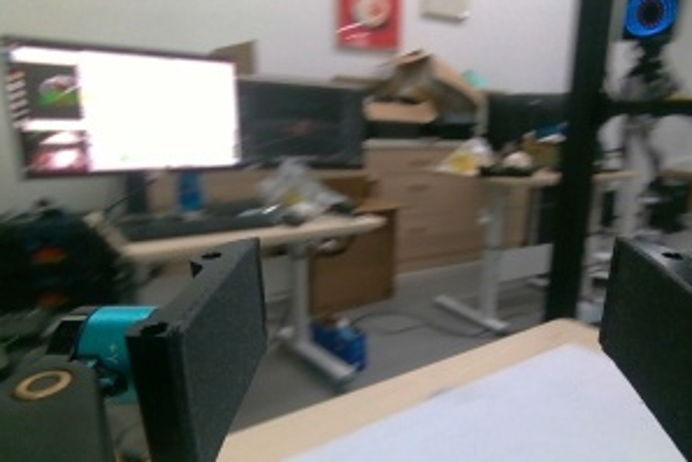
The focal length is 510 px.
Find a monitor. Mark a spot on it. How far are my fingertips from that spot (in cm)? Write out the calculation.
Where the fingertips would meet: at (435, 273), depth: about 11.2 cm
Monitor: at (121, 110), depth: about 148.8 cm
Ahead = object depth - fingertip depth = 148.8 - 11.2 = 137.6 cm
Right of the fingertips: about -80.7 cm
Down from the fingertips: about -46.0 cm
Straight-line distance = sqrt(ahead^2 + right^2 + down^2) = sqrt(137.6^2 + (-80.7)^2 + (-46.0)^2) = 166.0 cm
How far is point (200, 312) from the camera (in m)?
0.077
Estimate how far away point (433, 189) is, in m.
3.242
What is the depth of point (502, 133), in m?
3.310
